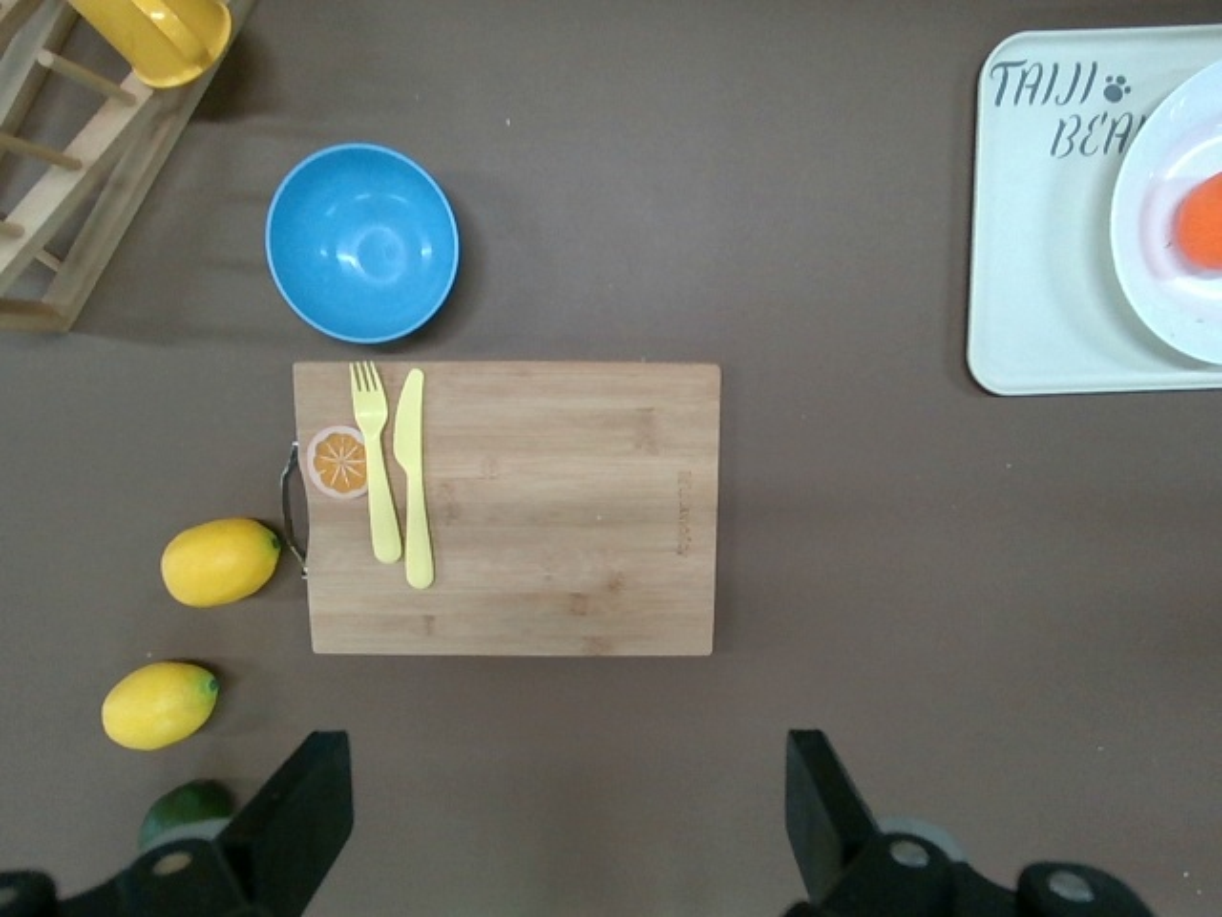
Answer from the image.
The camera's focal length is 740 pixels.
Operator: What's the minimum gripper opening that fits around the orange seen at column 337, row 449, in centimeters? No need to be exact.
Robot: 5
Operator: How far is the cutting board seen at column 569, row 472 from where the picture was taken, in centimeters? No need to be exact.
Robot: 58
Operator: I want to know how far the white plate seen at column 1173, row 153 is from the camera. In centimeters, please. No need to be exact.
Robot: 56
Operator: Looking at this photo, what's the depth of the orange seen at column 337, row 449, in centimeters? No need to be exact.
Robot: 58
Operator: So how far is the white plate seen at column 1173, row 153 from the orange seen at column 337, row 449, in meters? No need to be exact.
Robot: 0.68
